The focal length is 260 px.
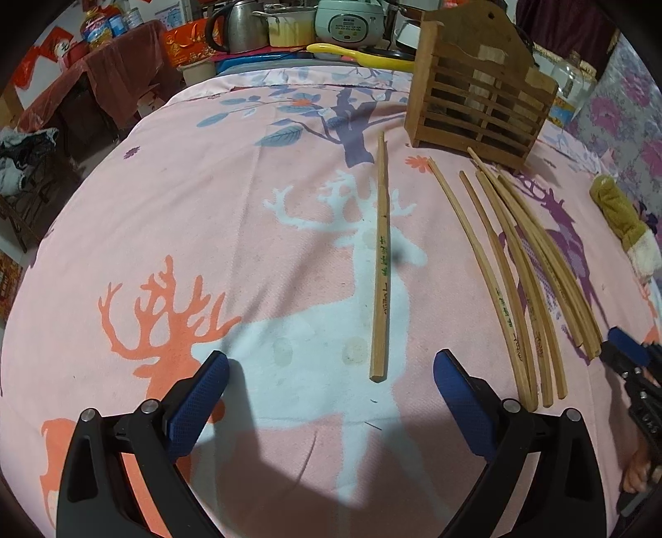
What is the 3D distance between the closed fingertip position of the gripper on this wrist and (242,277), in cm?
6.1

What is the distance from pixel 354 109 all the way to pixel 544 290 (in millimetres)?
257

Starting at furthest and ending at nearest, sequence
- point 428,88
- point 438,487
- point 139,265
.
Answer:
point 428,88 > point 139,265 > point 438,487

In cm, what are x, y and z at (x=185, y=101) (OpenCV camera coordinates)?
(-24.5, -30.1, 29.2)

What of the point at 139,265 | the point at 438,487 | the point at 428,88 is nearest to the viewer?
the point at 438,487

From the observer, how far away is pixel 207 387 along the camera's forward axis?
0.085 meters

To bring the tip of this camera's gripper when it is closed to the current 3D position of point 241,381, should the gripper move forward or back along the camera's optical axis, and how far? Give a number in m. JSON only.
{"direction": "back", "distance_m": 0.024}

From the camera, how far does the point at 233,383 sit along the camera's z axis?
106 millimetres

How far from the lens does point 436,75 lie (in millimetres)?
156

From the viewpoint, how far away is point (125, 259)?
0.442ft

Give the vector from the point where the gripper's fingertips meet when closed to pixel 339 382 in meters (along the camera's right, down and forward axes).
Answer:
(0.004, 0.011, -0.020)

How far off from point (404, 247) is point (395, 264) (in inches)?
0.58

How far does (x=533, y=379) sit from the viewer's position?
0.108 metres

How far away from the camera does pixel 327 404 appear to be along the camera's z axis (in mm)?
105

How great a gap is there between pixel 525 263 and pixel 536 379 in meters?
0.087

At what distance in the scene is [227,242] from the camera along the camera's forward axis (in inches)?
5.70

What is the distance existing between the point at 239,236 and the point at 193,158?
12.4cm

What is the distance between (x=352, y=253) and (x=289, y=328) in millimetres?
57

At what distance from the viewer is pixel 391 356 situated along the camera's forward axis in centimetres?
11.8

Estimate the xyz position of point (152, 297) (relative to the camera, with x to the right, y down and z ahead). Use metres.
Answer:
(-0.106, 0.009, 0.123)

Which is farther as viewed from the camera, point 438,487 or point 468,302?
point 468,302

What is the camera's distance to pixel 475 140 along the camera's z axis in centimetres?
20.4

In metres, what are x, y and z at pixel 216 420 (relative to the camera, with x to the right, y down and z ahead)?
(-0.053, 0.064, 0.096)

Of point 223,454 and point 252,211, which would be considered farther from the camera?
point 252,211

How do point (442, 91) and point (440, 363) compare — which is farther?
point (442, 91)

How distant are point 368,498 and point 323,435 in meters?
0.038

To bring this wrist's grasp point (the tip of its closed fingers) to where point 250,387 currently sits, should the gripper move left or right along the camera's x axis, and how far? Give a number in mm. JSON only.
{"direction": "left", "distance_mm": 37}
